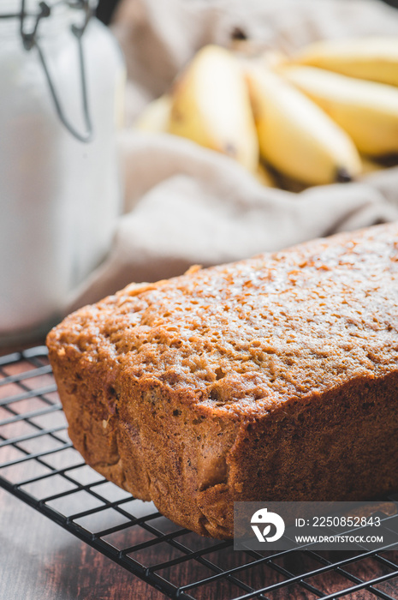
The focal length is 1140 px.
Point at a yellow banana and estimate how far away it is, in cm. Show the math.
Pixel: (216, 106)
Endpoints: (196, 55), (252, 171)
Size in pixels = sqrt((252 - 196)**2 + (171 - 55)**2) = 129 px
Real size ~ 8.5 cm
Distance from the camera = focal length * real size / size in pixels = 1140 * 8.5 / 129 = 75.1 cm
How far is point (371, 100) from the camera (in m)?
0.768
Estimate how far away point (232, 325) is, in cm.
51.1
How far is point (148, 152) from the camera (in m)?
0.744
